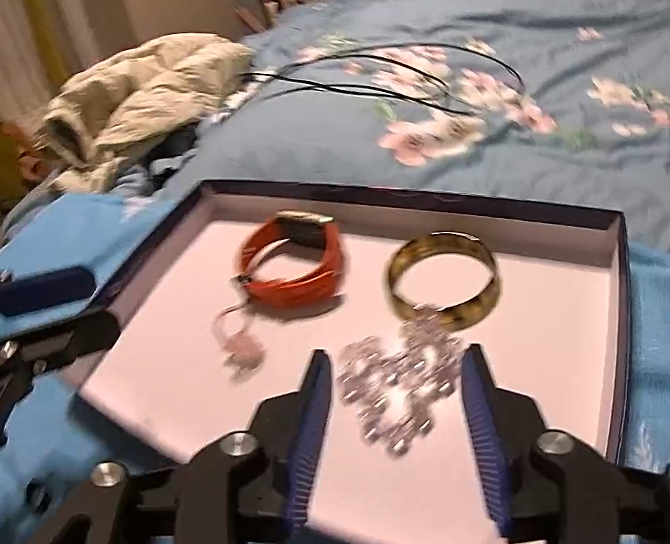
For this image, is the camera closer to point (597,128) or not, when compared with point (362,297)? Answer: no
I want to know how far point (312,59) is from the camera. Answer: ~70.2 cm
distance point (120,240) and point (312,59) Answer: ~49.8 cm
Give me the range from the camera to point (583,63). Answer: ~68.8 cm
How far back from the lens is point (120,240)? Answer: ~36.6 cm
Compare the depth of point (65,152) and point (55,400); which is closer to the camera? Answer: point (55,400)
